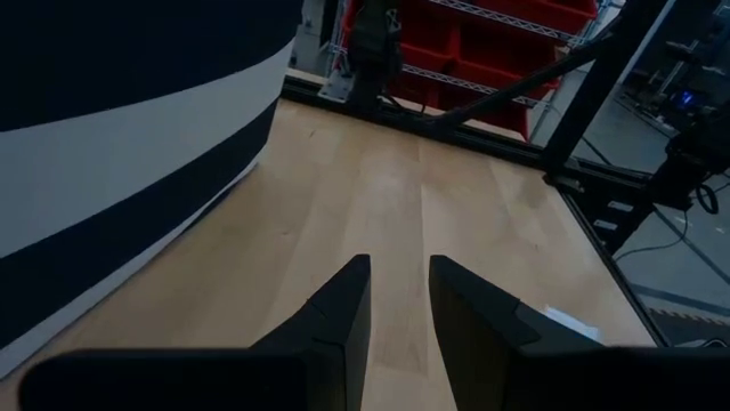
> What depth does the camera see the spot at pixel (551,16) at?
The spot at pixel (551,16) sits about 1.775 metres away.
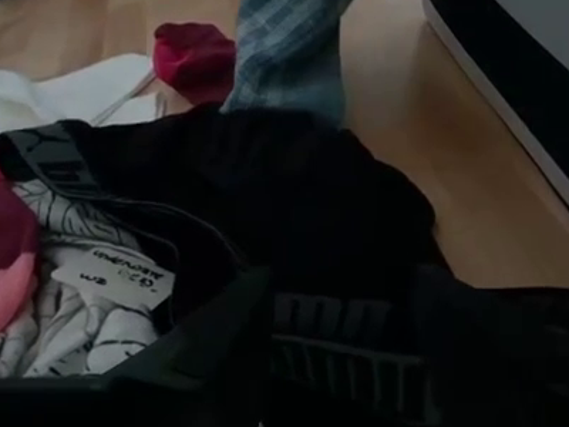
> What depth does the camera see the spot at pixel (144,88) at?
The spot at pixel (144,88) sits about 0.379 metres away.
